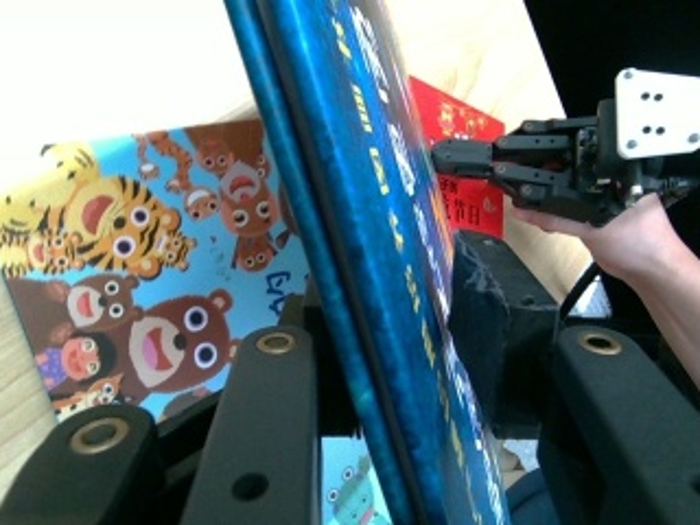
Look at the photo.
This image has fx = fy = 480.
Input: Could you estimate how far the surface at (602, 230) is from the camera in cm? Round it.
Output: Looks like 33 cm.
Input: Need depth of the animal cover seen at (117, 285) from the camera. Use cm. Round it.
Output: Approximately 22 cm.
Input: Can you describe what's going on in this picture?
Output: A black gripper is holding a blue book on its edge above a light wooden surface. A colorful book and something red with printed characters lie behind it, and a person's hand is by another black mechanical gripper on the right.
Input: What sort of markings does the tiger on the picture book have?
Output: It has dark stripes on yellow-orange fur.
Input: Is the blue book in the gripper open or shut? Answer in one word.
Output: Shut
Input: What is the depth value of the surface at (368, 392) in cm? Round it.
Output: It's about 7 cm away.
